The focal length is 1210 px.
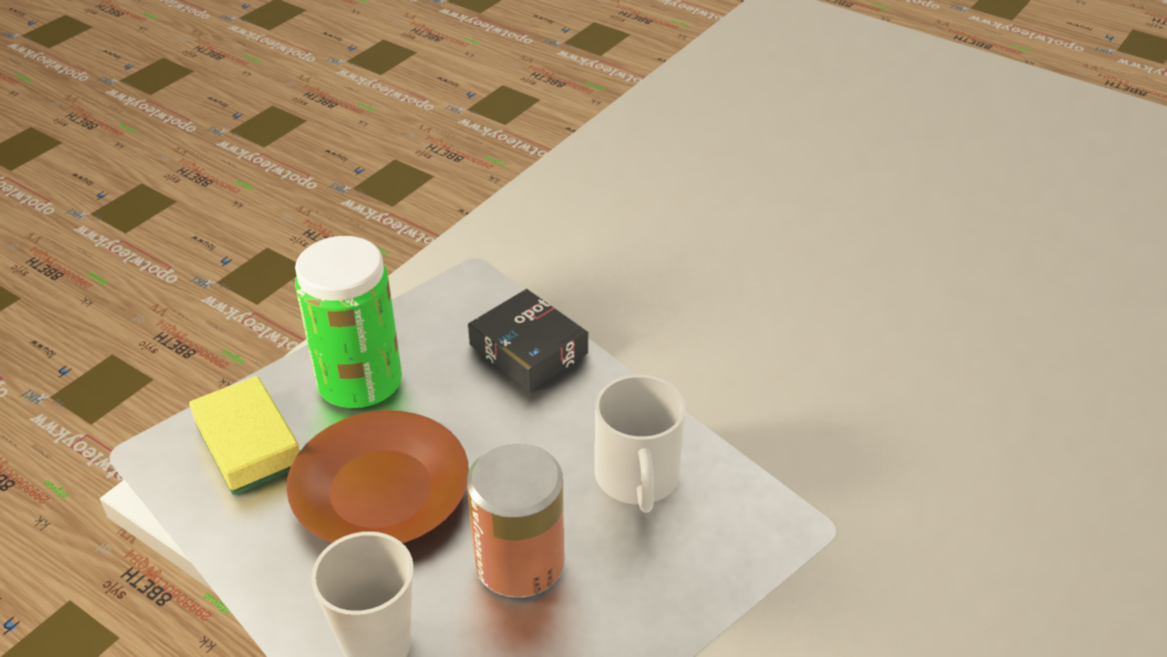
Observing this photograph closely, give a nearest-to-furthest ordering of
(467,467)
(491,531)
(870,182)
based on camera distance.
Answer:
(491,531)
(467,467)
(870,182)

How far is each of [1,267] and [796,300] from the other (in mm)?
1876

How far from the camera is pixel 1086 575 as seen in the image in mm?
993

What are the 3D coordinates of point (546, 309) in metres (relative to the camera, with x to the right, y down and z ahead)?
(-0.036, -0.018, 1.192)

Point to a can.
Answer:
[517,519]

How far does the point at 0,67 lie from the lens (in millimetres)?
3071

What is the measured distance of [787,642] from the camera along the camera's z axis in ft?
3.102

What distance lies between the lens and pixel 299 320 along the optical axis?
2.357 metres

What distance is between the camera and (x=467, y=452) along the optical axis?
3.585 ft

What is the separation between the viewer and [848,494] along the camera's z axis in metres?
1.057

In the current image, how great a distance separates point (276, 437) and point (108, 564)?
1.029 meters

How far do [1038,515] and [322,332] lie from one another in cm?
64.2

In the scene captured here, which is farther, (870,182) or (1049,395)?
(870,182)

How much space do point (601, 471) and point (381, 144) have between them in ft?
6.274

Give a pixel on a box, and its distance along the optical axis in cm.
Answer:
[528,338], 116.0 cm

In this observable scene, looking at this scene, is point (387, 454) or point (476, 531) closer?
point (476, 531)

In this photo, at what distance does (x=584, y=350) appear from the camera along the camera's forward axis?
1181mm

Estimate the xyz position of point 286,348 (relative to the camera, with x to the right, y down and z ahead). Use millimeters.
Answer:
(-565, 37, 2299)

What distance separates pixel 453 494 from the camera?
3.393 feet
